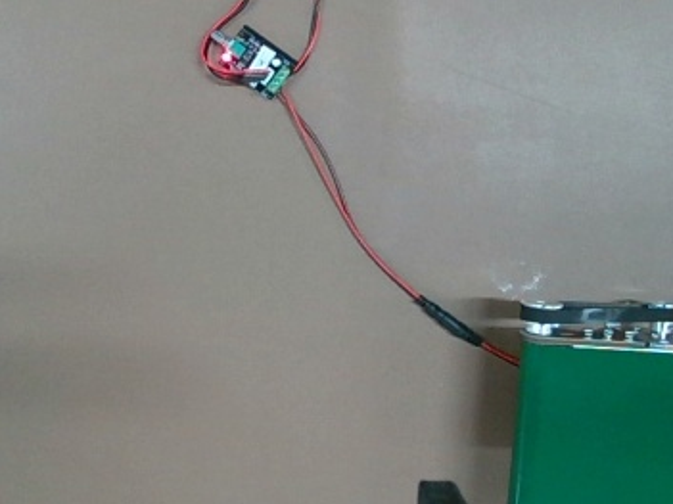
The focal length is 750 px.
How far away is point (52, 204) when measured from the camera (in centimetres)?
54.8

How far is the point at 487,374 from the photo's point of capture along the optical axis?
0.601 meters

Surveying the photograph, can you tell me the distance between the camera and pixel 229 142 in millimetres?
558

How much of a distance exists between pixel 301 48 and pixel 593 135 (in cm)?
23.2

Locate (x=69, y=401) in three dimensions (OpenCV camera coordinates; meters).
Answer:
(-0.209, 0.117, 0.567)

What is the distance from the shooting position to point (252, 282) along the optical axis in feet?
1.878

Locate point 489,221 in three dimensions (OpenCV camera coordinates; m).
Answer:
(0.116, -0.024, 0.587)

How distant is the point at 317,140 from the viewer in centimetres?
56.5

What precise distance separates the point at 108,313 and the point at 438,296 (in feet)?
0.839

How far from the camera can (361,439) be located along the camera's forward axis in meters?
0.597

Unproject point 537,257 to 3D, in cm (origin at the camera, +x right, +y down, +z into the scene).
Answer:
(15.3, 0.4, 59.5)

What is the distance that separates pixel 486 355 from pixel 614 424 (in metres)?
0.102

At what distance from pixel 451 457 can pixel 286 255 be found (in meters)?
0.207

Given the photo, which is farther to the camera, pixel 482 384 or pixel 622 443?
pixel 482 384

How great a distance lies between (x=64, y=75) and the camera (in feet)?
1.763

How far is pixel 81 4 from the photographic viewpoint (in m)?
0.533

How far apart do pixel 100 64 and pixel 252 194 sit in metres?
0.151

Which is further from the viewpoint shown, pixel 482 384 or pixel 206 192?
pixel 482 384

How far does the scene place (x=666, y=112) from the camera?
1.943 feet

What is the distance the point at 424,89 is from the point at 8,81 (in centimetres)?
31.6

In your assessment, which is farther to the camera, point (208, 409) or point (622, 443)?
point (208, 409)
